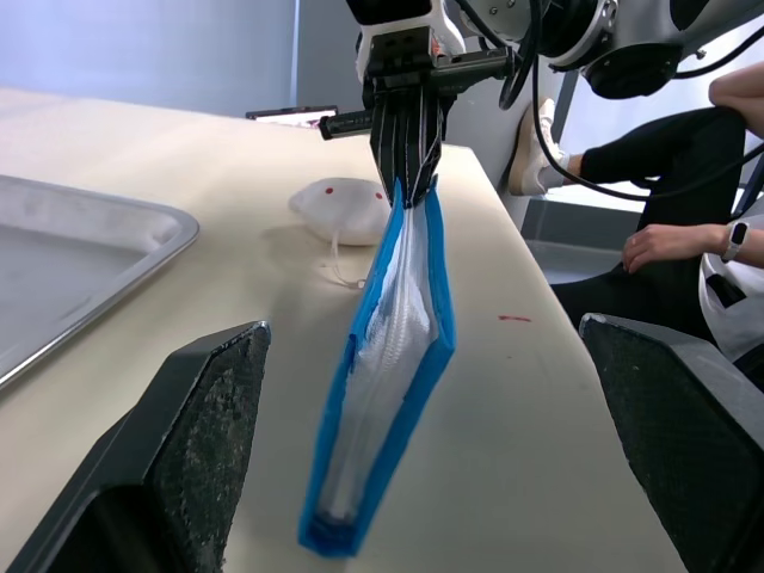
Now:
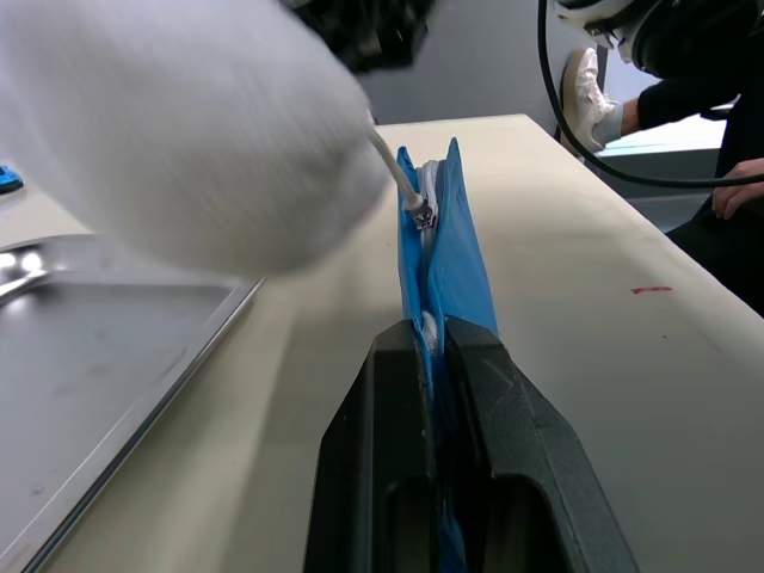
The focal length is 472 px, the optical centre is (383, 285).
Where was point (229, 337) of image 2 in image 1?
[137, 297]
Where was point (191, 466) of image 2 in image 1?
[73, 399]
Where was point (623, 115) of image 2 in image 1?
[568, 166]
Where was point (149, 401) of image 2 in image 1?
[46, 339]
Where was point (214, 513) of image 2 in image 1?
[84, 440]
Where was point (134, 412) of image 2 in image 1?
[28, 346]
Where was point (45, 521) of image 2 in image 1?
out of view
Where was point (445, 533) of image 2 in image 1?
on the gripper
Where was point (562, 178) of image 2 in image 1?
[480, 212]
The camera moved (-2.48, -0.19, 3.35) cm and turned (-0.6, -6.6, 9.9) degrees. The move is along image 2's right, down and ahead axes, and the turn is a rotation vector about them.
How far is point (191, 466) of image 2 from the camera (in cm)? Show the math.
In image 1: (73, 399)
Lens distortion: small
With the camera's turn undone = (73, 399) rotated by (0.6, 6.6, -9.9) degrees = (168, 431)
Disparity in y = 431 - 466 = -35 px
Pixels from centre = 431 - 285 = 146 px
Depth = (focal length * move down - pixels from centre * move ahead) / disparity = (472 * (-0.19) - 146 * 3.35) / (-35) = (-89.68 - 489.1) / (-35) = -578.78 / (-35) = 16.5 cm
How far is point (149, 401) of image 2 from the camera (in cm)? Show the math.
In image 1: (46, 339)
Lens distortion: small
With the camera's turn undone = (46, 339) rotated by (0.6, 6.6, -9.9) degrees = (135, 379)
Disparity in y = 379 - 401 = -22 px
Pixels from centre = 379 - 285 = 94 px
Depth = (focal length * move down - pixels from centre * move ahead) / disparity = (472 * (-0.19) - 94 * 3.35) / (-22) = (-89.68 - 314.9) / (-22) = -404.58 / (-22) = 18.4 cm
